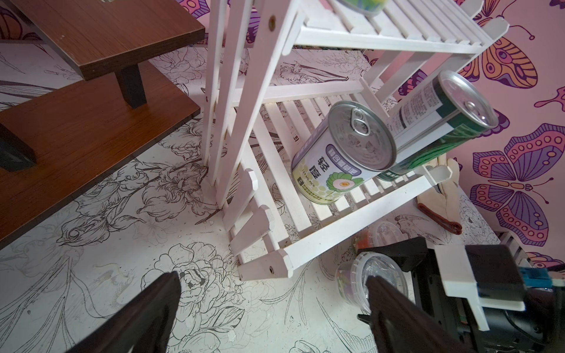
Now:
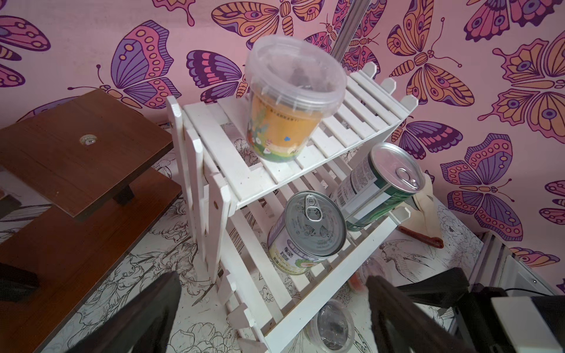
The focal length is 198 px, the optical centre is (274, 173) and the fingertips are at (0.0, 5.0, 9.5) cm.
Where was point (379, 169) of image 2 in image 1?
[447, 93]
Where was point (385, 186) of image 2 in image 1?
[451, 113]
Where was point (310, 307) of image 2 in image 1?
[330, 237]
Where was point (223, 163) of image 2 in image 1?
out of view
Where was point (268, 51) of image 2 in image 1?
out of view
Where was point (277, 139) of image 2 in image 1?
out of view
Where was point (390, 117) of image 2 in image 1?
[472, 37]
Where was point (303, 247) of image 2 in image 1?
[347, 153]
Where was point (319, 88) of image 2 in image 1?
out of view
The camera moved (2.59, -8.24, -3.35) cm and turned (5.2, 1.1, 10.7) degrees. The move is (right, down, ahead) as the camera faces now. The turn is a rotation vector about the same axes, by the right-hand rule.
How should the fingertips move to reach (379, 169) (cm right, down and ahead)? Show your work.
Match in image 1: (447, 93)
Lens distortion: small
With the camera's turn undone = (447, 93) rotated by (-5.2, -1.1, -10.7) degrees = (419, 86)
Shift in y = 86 - 169 = -83 px
Pixels from centre = 86 - 173 = -87 px
Depth = (focal length * move down - pixels from centre * move ahead) / shift = (198 * (-8.24) - (-87) * (-3.35)) / (-83) = (-1631.52 - 291.45) / (-83) = -1922.97 / (-83) = 23.2 cm
Right of the camera ~ 12.4 cm
Down from the camera ~ -0.3 cm
From the fingertips = (right, down, depth) - fingertips = (12.4, -0.3, 23.2) - (0.0, 5.0, 9.5) = (12.4, -5.3, 13.7) cm
Between the fingers? no
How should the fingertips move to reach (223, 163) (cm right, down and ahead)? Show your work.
Match in image 1: out of view, so can't triangulate
Depth ~ 15.0 cm
Right of the camera = (x - centre x) * depth / focal length = (223 - 274) * 15.0 / 198 = -3.9 cm
Down from the camera = (y - centre y) * depth / focal length = (163 - 173) * 15.0 / 198 = -0.8 cm
From the fingertips = (right, down, depth) - fingertips = (-3.9, -0.8, 15.0) - (0.0, 5.0, 9.5) = (-3.9, -5.8, 5.5) cm
Between the fingers? no
